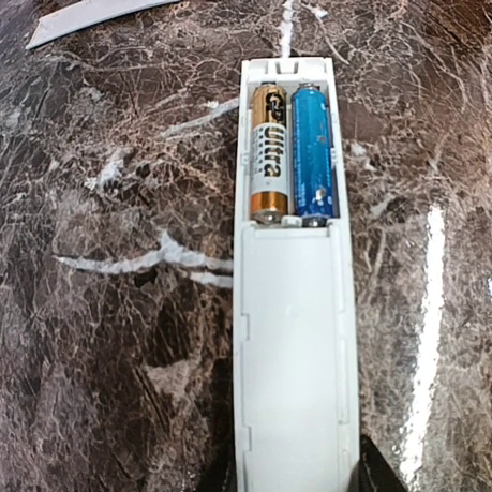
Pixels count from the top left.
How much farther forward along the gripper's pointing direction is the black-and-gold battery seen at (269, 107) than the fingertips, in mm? Roughly 47 millimetres
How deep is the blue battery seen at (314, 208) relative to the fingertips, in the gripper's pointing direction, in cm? Roughly 2.6 centimetres
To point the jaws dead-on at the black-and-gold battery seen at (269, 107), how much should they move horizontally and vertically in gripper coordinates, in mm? 9 millimetres to the left, 86 millimetres up
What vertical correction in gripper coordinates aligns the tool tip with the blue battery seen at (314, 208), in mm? 61 millimetres up
